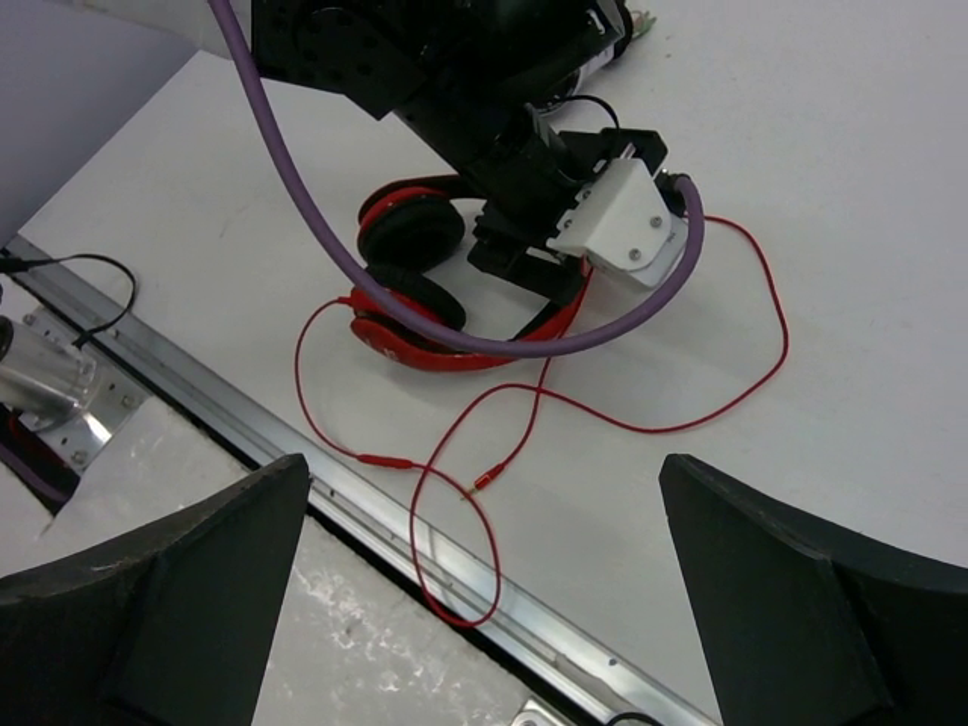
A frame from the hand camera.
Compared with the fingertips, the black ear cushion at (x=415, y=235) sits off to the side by 57 millimetres left.
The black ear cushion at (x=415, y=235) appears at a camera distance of 478 millimetres.
